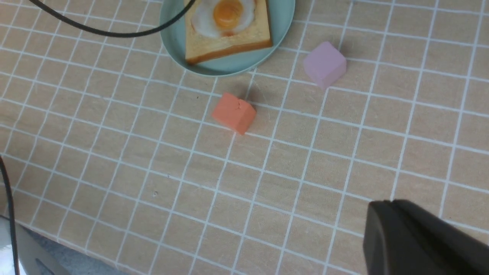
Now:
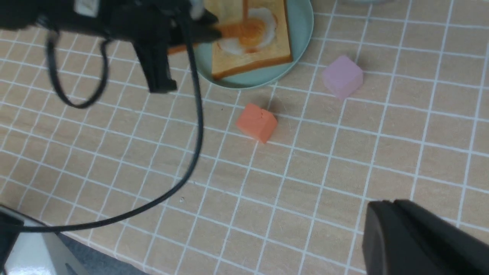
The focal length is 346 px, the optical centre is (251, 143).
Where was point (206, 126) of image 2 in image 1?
[180, 116]
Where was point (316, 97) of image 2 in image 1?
[296, 85]
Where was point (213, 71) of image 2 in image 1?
[187, 56]
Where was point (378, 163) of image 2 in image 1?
[359, 156]
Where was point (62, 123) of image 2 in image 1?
[26, 111]
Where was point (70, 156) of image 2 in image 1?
[35, 146]
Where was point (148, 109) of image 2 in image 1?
[117, 95]
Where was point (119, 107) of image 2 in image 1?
[86, 94]
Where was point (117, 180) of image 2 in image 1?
[86, 172]
